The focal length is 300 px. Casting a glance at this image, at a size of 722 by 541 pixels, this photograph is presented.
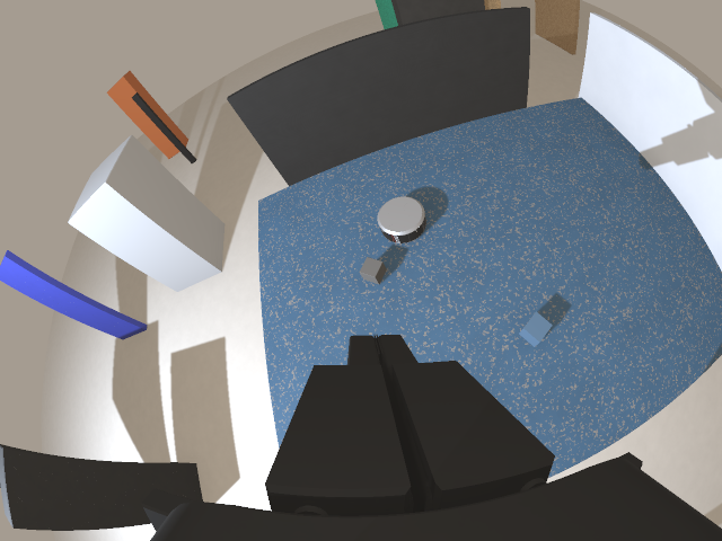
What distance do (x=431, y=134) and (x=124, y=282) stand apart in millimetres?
2560

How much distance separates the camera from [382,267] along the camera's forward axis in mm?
487

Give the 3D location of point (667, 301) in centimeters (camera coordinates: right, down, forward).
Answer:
(53.2, 5.4, 31.3)

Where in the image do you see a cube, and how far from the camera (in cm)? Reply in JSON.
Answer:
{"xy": [535, 329], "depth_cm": 35.7}

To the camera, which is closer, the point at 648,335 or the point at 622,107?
the point at 648,335

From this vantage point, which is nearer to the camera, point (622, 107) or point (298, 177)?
point (622, 107)

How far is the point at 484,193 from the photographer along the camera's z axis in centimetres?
51.5

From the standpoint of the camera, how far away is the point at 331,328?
48.7 cm

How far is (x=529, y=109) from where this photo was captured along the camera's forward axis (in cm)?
58.2

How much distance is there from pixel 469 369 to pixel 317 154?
825mm

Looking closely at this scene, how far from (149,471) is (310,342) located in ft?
3.779

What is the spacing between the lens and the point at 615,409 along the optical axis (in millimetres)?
287

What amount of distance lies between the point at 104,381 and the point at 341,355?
233.0 centimetres

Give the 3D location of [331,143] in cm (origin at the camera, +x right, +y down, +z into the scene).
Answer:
(-9.9, -42.0, 91.4)

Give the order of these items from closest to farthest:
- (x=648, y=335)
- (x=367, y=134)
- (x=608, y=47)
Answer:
(x=648, y=335)
(x=608, y=47)
(x=367, y=134)

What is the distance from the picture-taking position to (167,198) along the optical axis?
4.103ft

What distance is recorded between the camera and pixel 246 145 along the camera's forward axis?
2.154 m

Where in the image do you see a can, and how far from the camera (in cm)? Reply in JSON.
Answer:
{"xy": [402, 220], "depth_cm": 49.8}

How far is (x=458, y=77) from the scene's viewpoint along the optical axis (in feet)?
2.510
